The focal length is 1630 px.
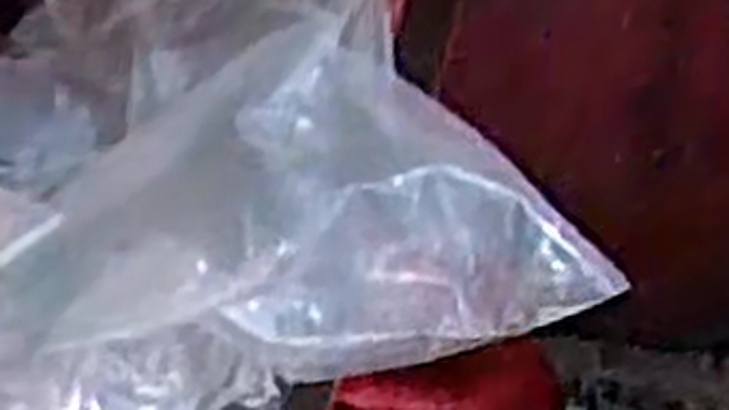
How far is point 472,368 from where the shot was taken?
1134mm

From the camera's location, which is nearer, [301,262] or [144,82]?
[301,262]

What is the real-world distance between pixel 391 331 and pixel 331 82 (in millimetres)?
104

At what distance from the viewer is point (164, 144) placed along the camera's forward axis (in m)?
0.641

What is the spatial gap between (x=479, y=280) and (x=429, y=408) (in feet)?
1.643

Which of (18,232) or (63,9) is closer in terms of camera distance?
(18,232)

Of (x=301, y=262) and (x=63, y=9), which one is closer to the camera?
(x=301, y=262)

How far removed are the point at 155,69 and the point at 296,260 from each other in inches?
4.81

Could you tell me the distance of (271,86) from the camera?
2.117ft

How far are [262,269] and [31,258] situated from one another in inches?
4.37

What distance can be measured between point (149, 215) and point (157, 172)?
0.017 m

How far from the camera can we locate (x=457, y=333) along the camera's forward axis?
0.621 meters

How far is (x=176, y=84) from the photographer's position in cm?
65.2

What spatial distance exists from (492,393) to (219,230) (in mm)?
554

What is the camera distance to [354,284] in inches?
24.06

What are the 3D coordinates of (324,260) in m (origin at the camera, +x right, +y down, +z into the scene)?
(-0.014, 0.020, 0.594)

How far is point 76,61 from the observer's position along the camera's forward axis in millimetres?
665

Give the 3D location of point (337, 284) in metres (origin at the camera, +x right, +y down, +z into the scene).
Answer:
(-0.010, 0.029, 0.604)

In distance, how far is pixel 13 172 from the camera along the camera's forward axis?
0.660 metres

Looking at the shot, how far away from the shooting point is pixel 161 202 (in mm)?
633

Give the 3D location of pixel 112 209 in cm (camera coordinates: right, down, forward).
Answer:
(-9.9, 0.2, 63.5)
